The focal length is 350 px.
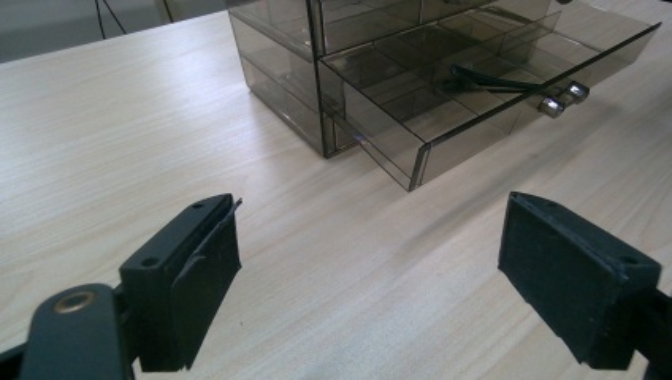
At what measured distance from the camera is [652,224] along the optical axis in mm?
191

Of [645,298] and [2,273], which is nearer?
[645,298]

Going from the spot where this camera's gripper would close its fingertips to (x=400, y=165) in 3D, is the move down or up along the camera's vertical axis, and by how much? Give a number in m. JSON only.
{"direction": "up", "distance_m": 0.020}

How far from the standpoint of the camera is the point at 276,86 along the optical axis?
25.1 cm

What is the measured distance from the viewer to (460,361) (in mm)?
147

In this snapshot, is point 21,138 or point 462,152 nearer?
point 462,152

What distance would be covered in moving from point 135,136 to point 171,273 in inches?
9.78

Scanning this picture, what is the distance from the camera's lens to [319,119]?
0.217 metres

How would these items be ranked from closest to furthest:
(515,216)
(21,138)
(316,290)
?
(515,216) → (316,290) → (21,138)

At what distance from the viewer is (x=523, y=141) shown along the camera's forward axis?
0.808 feet

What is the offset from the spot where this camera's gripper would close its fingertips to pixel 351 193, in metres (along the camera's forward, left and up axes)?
(0.105, 0.000, 0.005)

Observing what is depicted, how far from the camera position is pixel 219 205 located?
8.8 cm

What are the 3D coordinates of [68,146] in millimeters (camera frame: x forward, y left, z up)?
(265, 207, 34)

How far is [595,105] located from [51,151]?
1.407 feet

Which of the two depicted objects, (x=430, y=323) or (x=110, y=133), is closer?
(x=430, y=323)

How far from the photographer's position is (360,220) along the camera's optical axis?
0.203 metres

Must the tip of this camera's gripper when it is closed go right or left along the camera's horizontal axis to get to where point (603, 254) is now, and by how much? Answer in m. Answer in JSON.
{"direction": "right", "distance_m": 0.041}

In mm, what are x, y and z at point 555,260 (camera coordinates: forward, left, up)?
(76, -49, -16)

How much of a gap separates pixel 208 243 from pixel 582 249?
7.9cm

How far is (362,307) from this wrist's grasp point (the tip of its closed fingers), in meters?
0.072

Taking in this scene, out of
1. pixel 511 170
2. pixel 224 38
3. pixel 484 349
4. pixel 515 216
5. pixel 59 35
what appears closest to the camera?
pixel 515 216

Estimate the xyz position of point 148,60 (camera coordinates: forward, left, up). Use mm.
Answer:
(363, 200, 138)

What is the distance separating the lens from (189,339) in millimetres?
70

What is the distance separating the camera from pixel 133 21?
1.160 m

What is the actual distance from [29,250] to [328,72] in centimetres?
20.2

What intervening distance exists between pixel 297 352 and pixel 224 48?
33.6 centimetres

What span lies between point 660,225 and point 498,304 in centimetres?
11.2
